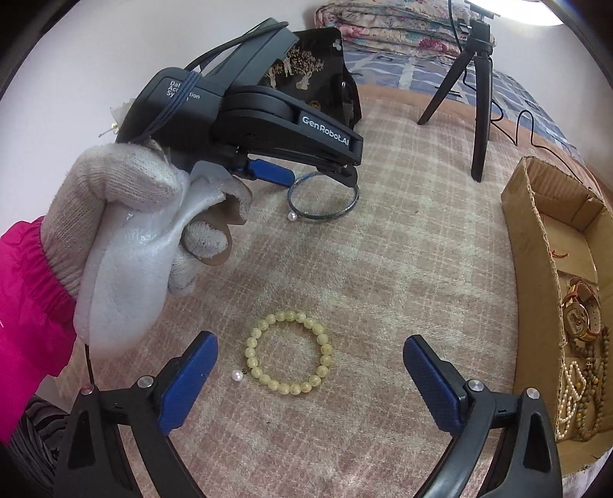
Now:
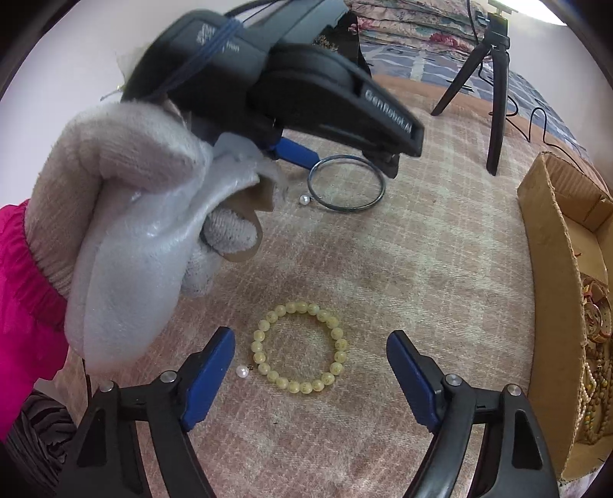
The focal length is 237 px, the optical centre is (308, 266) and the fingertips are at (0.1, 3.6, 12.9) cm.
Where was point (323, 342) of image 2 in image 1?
[310, 347]
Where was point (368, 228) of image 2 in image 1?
[352, 240]
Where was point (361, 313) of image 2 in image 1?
[345, 320]
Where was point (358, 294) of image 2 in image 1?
[342, 302]
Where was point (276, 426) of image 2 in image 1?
[269, 425]
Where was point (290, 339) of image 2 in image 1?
[280, 345]
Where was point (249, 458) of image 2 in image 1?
[244, 456]
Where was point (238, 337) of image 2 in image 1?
[233, 344]
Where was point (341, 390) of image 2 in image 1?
[328, 391]
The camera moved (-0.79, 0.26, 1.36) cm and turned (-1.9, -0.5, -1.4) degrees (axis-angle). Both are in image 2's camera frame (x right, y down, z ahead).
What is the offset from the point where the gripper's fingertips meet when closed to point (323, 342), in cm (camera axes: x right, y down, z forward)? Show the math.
In image 1: (310, 347)
Lens distortion: small
Corrected for the turn = (310, 347) rotated by (1.9, 0.5, 1.4) degrees = (310, 338)
Shift in x = 310 - 323 = -13 px
Pixels from centre = 310 - 308 = 2 px
Depth = (focal length * move right - pixels from centre * move ahead) / shift = (237 * (-0.79) - 2 * 1.36) / (-13) = (-187.23 - 2.72) / (-13) = -189.95 / (-13) = 14.6 cm
Right of the camera: about 1.0 cm
Down from the camera: about 4.9 cm
Offset = (right, down, depth) - fingertips = (1.0, 4.9, 14.6) - (0.1, 3.6, 12.9) = (0.9, 1.3, 1.7) cm
Would closing now pinch that exact spot? maybe
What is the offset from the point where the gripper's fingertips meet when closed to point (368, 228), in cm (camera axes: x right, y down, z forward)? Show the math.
In image 1: (352, 240)
Lens distortion: too large to triangulate
Depth by eye: about 17.5 cm
Right of the camera: about 4.6 cm
Down from the camera: about -2.9 cm
Offset = (right, down, depth) - fingertips = (4.6, -2.9, 17.5) - (0.1, 3.6, 12.9) = (4.5, -6.5, 4.6) cm
Would closing now pinch that exact spot? no
